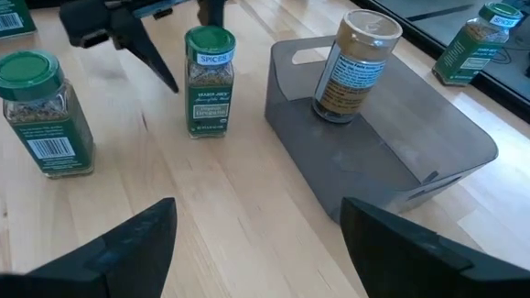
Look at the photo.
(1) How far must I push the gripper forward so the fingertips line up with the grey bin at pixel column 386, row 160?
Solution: about 22.2 cm
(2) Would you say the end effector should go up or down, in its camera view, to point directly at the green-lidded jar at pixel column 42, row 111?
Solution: up
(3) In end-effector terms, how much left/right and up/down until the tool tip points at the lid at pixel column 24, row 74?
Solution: left by 15.6 cm and up by 4.0 cm
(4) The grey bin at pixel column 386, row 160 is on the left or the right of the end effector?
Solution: right
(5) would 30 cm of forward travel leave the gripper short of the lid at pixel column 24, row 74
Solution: nope
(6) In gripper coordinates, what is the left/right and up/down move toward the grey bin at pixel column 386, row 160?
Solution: right by 16.0 cm and down by 6.1 cm
